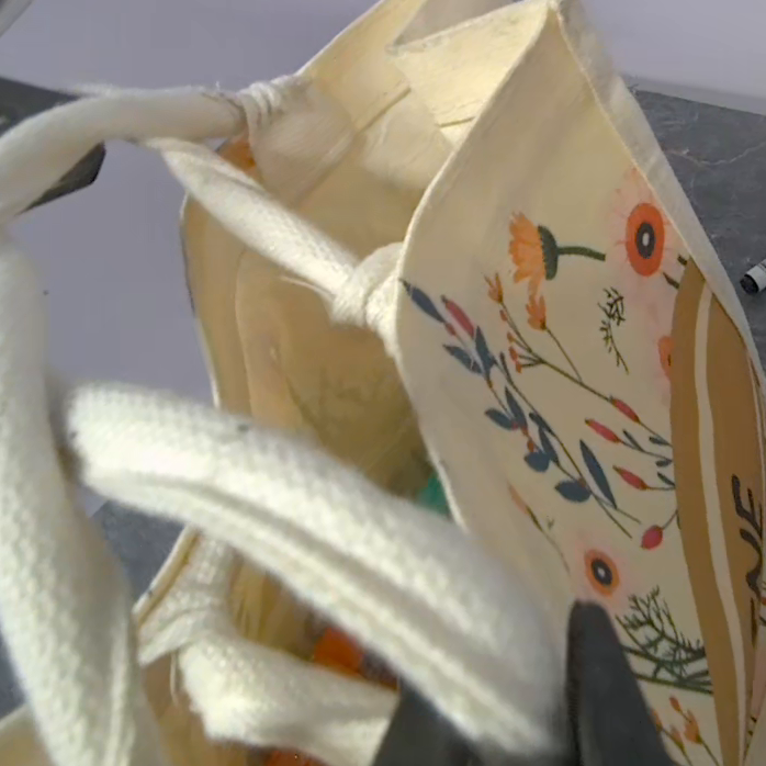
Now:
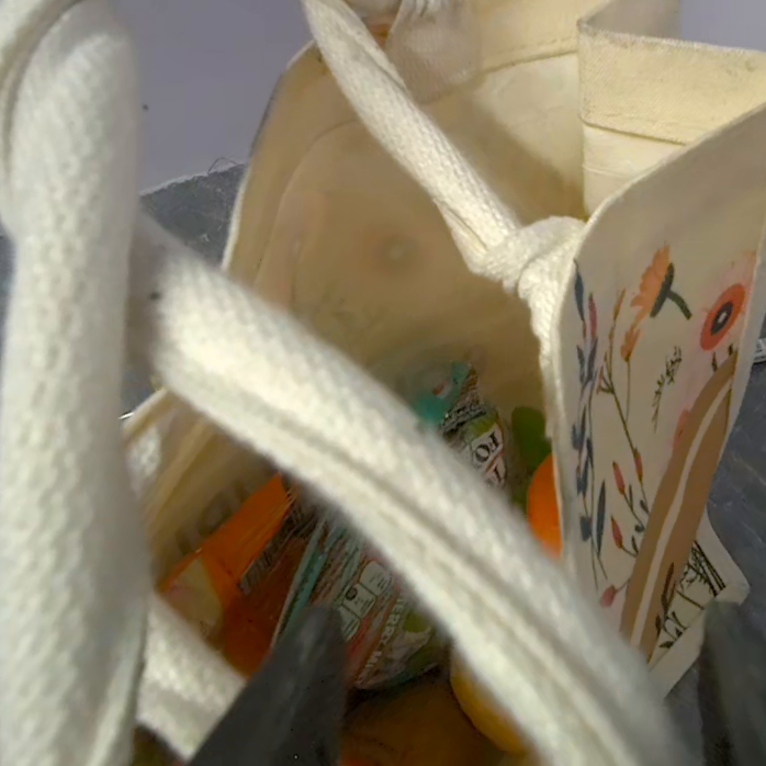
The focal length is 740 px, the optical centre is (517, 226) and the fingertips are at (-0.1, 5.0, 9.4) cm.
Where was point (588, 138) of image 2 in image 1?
[446, 140]
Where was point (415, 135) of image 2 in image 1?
[262, 224]
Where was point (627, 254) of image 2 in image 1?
[474, 241]
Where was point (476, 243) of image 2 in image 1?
[330, 296]
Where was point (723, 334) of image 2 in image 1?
[660, 252]
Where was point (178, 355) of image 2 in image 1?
[93, 467]
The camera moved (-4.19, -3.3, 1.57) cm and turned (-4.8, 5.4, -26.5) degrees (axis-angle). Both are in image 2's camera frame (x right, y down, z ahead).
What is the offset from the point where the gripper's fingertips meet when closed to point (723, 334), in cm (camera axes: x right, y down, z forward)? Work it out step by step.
In image 1: (660, 252)
Lens distortion: small
Corrected for the turn = (660, 252) rotated by (4.8, -5.4, 26.5) degrees = (579, 237)
Disparity in x = 579 - 723 = -144 px
Pixels from centre = 579 - 517 = 62 px
Depth = (focal length * move right - pixels from centre * move ahead) / disparity = (740 * (-4.19) - 62 * 1.57) / (-144) = (-3100.6 - 97.34) / (-144) = -3197.94 / (-144) = 22.2 cm
Right of the camera: about 6.2 cm
Down from the camera: about 3.0 cm
Offset = (right, down, depth) - fingertips = (6.2, 3.0, 22.2) - (-0.1, 5.0, 9.4) = (6.3, -2.0, 12.8) cm
Is that point where the fingertips would close? no
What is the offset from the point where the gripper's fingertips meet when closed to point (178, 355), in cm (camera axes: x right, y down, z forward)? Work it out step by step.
In image 1: (93, 467)
Lens distortion: small
Corrected for the turn = (93, 467) rotated by (4.8, -5.4, 26.5) degrees = (-51, 176)
Disparity in x = -51 - 178 = -229 px
Pixels from centre = -51 - 517 = -568 px
Depth = (focal length * move right - pixels from centre * move ahead) / disparity = (740 * (-4.19) - (-568) * 1.57) / (-229) = (-3100.6 - (-891.76)) / (-229) = -2208.84 / (-229) = 9.6 cm
Right of the camera = (x - centre x) * depth / focal length = (178 - 517) * 9.6 / 740 = -4.4 cm
Down from the camera = (y - centre y) * depth / focal length = (355 - 226) * 9.6 / 740 = 1.7 cm
Offset = (right, down, depth) - fingertips = (-4.4, 1.7, 9.6) - (-0.1, 5.0, 9.4) = (-4.3, -3.3, 0.2) cm
Is that point where the fingertips would close? no
